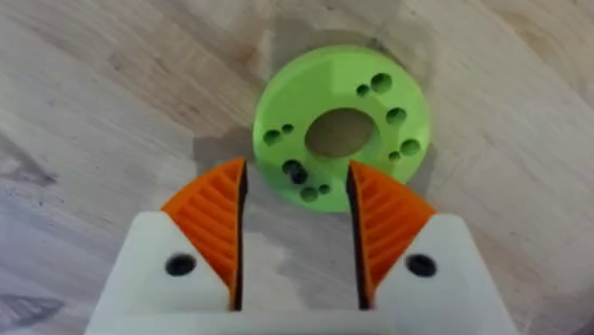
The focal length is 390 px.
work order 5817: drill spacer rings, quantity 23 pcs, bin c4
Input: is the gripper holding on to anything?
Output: no, there's nothing gripped between its orange fingers.
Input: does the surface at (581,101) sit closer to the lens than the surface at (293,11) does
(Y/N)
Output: N.
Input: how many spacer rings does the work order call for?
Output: the work order calls for 23 pcs.
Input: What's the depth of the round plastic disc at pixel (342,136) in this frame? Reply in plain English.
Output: The camera is separated from the round plastic disc at pixel (342,136) by 8.4 inches.
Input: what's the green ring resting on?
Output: the green ring is lying on a wooden surface.
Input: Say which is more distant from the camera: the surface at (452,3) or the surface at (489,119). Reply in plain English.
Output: Of the two, the surface at (452,3) and the surface at (489,119), the farther is the surface at (489,119).
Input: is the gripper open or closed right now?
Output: it's open
